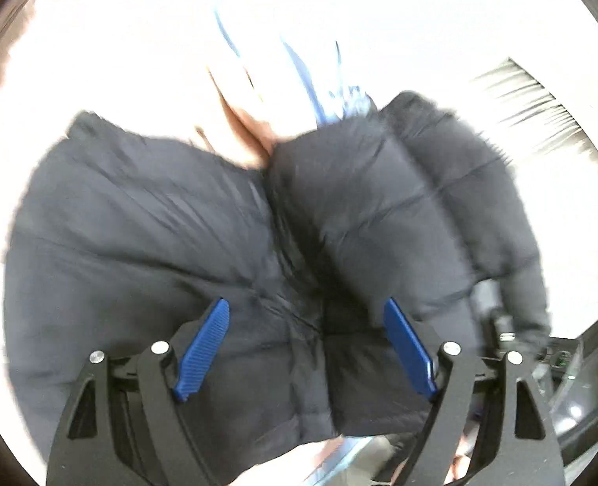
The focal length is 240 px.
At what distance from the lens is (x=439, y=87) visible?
1.406 metres

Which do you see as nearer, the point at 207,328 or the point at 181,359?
the point at 181,359

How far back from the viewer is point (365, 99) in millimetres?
1254

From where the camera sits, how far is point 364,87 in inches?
46.92

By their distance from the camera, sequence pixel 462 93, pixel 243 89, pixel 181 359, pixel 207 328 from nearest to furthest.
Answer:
pixel 181 359, pixel 207 328, pixel 243 89, pixel 462 93

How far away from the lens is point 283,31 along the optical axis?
2.574 feet

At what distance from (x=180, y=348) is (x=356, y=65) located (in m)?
1.500

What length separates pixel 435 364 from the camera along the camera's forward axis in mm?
67

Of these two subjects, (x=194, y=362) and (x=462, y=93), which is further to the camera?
(x=462, y=93)

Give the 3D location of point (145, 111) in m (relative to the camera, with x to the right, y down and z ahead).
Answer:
(-0.199, -0.166, 0.231)

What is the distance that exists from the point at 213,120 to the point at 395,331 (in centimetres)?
29.8

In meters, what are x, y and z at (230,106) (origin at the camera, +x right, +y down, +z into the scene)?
(-0.088, -0.171, 0.260)

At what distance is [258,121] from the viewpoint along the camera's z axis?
250mm

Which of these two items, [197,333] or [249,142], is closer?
[197,333]

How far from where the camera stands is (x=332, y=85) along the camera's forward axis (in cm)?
111.4

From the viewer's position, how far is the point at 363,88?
1.195 meters

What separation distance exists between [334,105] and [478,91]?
4.068 feet

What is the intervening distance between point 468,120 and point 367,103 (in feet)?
2.519

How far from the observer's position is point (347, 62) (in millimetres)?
1042

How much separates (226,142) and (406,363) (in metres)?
0.287

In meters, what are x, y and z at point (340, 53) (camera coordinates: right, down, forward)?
(0.214, -1.017, 0.989)

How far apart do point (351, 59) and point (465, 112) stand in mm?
942

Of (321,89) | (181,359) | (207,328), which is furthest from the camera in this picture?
(321,89)
